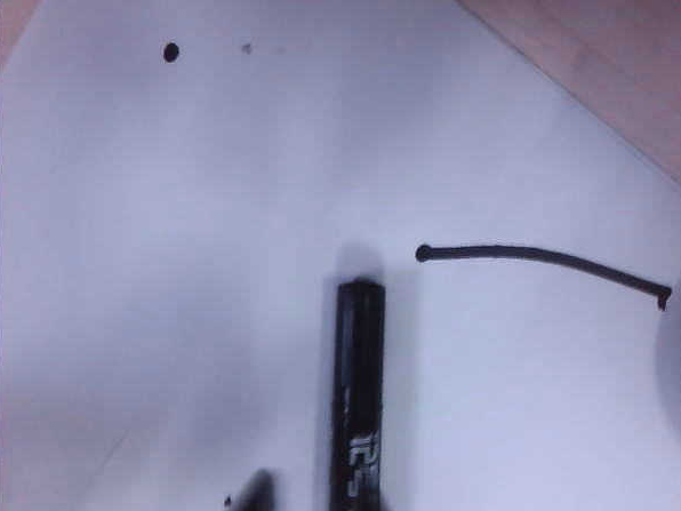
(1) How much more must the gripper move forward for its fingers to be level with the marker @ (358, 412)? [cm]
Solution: 5.0 cm
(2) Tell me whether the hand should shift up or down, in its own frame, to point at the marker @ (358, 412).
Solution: down
